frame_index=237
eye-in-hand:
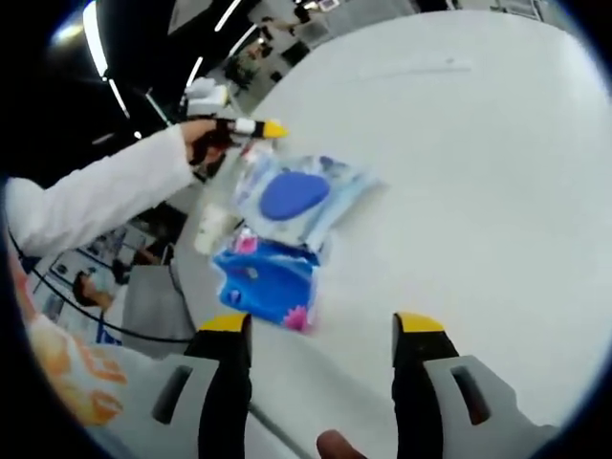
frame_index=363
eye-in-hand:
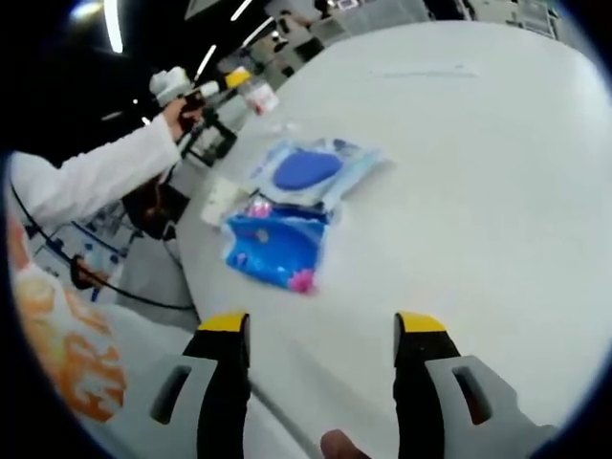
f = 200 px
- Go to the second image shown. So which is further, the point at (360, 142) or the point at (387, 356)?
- the point at (360, 142)
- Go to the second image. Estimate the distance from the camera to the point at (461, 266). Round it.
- roughly 0.12 m
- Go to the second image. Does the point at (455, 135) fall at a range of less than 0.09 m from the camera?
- nope
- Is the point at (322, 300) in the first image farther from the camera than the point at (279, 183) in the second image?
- nope
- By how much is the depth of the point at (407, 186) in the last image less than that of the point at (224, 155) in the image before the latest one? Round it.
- 0.42 m
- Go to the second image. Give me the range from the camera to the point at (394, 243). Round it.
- roughly 0.17 m
